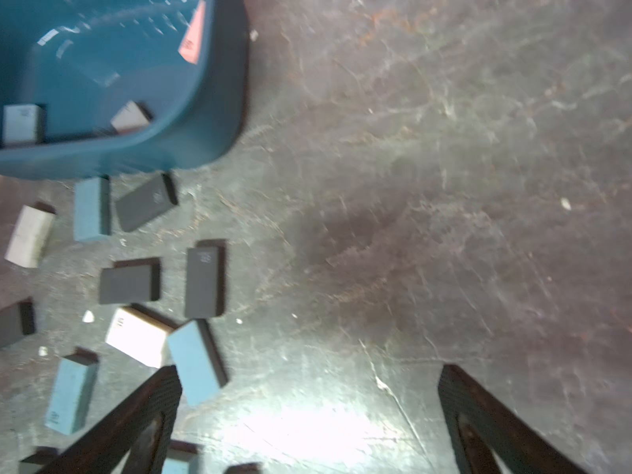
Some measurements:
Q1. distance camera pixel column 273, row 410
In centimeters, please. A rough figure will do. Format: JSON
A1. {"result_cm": 17}

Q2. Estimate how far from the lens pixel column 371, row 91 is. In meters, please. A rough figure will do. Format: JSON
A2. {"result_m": 0.18}

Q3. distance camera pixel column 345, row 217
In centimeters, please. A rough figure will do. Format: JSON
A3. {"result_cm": 17}

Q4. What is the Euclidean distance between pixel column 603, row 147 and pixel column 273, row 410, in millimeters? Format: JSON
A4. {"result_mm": 238}

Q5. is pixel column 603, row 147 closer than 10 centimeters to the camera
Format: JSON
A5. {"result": false}

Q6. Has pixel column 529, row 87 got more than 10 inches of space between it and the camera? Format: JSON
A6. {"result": false}

